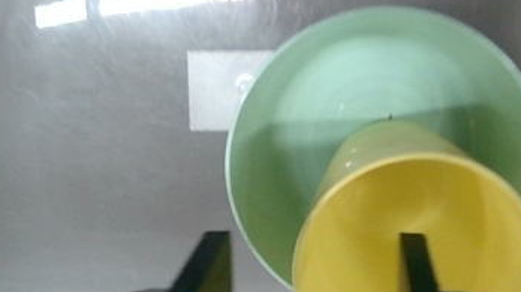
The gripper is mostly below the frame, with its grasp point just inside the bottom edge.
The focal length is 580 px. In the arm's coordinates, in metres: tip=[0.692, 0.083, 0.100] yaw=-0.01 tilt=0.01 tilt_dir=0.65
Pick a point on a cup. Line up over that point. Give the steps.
Cup: at (395, 177)
Spot straight below the gripper: (316, 255)
Gap right in the picture ≈ 0.032 m
Gap up in the picture ≈ 0.005 m
Picture right, in the arm's axes = (cos(yaw), sin(yaw)) = (cos(-0.01), sin(-0.01)) = (1.000, -0.010)
Picture up, in the arm's axes = (-sin(yaw), cos(yaw)) = (0.010, 1.000)
Move = gap right × picture right + gap up × picture up = 0.032 × (1.000, -0.010) + 0.005 × (0.010, 1.000) = (0.032, 0.005) m
New position = tip + move = (0.692, 0.083) + (0.032, 0.005) = (0.724, 0.088) m
Distance to move = √(0.032² + 0.005²) = 0.032 m
Already lined up (within 0.02 m)? 0.032 ≥ 0.02, so no
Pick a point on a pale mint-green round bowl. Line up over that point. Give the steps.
Pale mint-green round bowl: at (369, 65)
Spot straight below the gripper: (316, 255)
Gap right in the picture ≈ 0.020 m
Gap up in the picture ≈ 0.055 m
Picture right, in the arm's axes = (cos(yaw), sin(yaw)) = (cos(-0.01), sin(-0.01)) = (1.000, -0.010)
Picture up, in the arm's axes = (-sin(yaw), cos(yaw)) = (0.010, 1.000)
Move = gap right × picture right + gap up × picture up = 0.020 × (1.000, -0.010) + 0.055 × (0.010, 1.000) = (0.021, 0.055) m
New position = tip + move = (0.692, 0.083) + (0.021, 0.055) = (0.713, 0.138) m
Distance to move = √(0.021² + 0.055²) = 0.059 m
Already lined up (within 0.02 m)? 0.059 ≥ 0.02, so no
